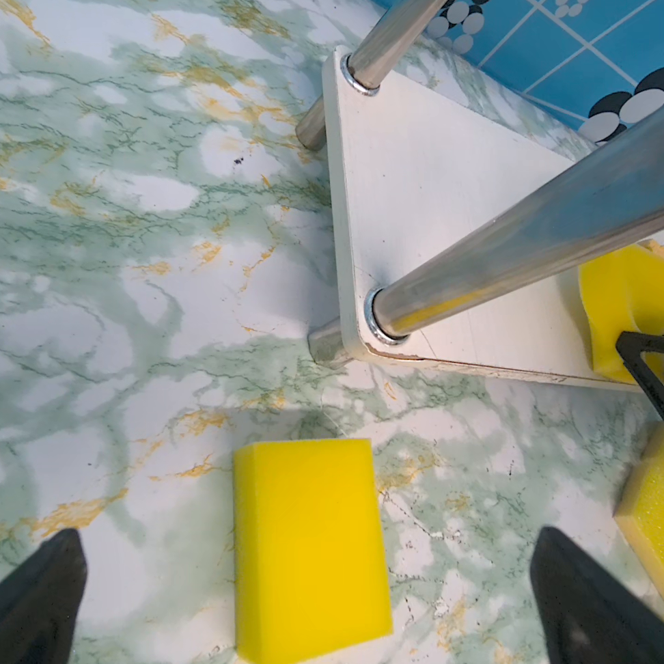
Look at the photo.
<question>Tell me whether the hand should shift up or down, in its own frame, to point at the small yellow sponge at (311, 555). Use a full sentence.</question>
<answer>To aim directly at the small yellow sponge at (311, 555), the end effector must shift, in its own frame, down.</answer>
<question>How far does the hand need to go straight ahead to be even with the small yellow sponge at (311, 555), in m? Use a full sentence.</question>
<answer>Only counting the approach direction, the small yellow sponge at (311, 555) is forward of the fingertip plane by 0.079 m.</answer>
